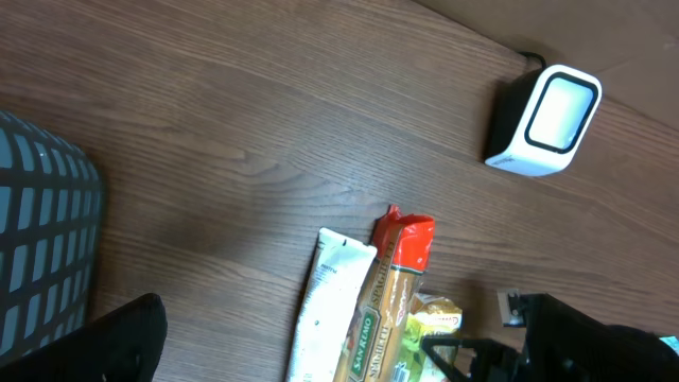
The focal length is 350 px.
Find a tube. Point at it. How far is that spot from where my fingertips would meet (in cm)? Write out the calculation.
Where the fingertips would meet: at (338, 314), depth ≈ 9.5 cm
Tube: at (343, 259), depth ≈ 37.9 cm
Ahead = object depth - fingertip depth = 37.9 - 9.5 = 28.4 cm
Right of the fingertips ≈ 0.3 cm
Down from the fingertips ≈ 4.0 cm
Distance = √(ahead² + right² + down²) = √(28.4² + 0.3² + 4.0²) = 28.7 cm
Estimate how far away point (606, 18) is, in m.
0.380
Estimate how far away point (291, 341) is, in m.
0.402
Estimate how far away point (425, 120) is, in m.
0.442
